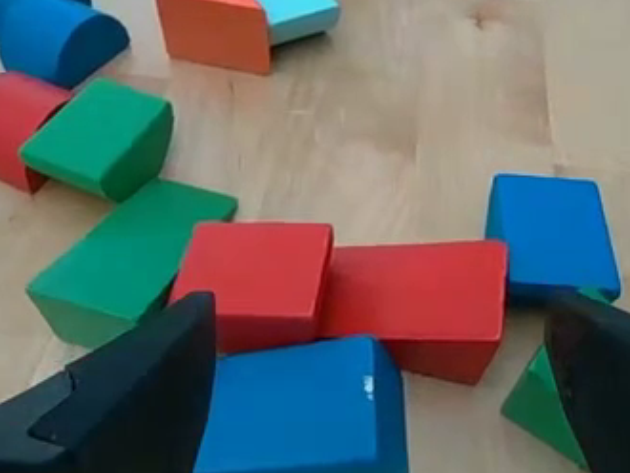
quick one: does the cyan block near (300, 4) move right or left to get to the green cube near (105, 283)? left
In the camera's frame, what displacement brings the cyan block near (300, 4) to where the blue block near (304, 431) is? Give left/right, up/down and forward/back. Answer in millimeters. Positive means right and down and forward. +4, +127, -98
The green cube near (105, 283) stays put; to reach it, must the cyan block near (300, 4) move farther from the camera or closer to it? closer
